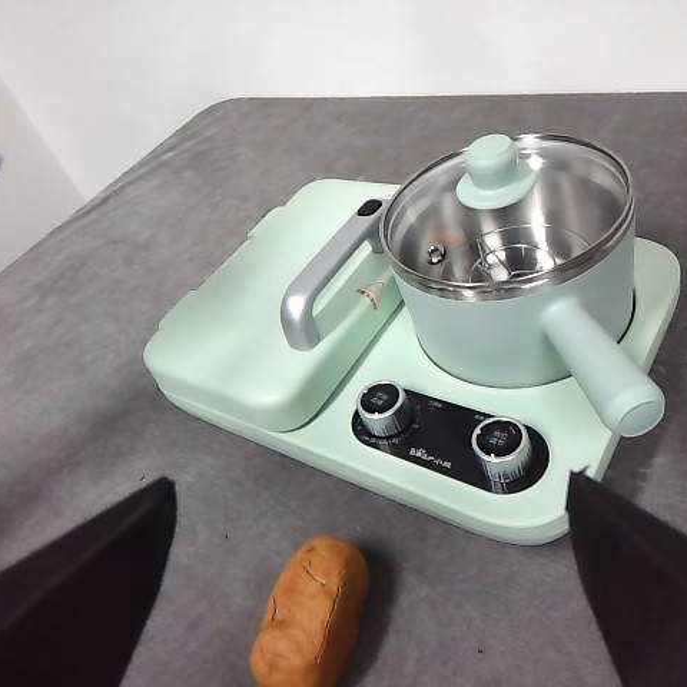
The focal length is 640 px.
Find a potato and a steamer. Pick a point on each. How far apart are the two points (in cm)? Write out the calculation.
Potato: at (312, 608), depth: about 36.6 cm
Steamer: at (518, 292), depth: about 36.3 cm
Offset in the image plane: about 21.3 cm
Depth offset = 36.6 - 36.3 = 0.3 cm
Distance = sqrt(offset in the image plane^2 + depth offset^2) = sqrt(21.3^2 + 0.3^2) = 21.3 cm
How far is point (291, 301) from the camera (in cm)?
44.6
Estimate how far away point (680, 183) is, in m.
0.600
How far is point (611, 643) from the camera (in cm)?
10.5
